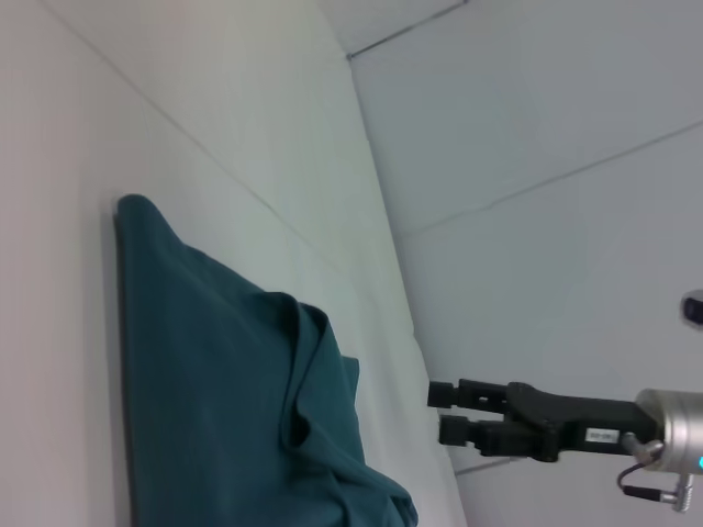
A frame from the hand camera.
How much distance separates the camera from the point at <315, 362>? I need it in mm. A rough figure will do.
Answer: ~459 mm
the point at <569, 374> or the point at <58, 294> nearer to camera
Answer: The point at <58, 294>
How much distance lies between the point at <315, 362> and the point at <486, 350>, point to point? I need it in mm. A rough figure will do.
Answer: ~585 mm
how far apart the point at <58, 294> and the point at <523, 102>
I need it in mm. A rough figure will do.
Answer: ~908 mm
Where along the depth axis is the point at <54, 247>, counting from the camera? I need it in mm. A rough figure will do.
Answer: ~332 mm
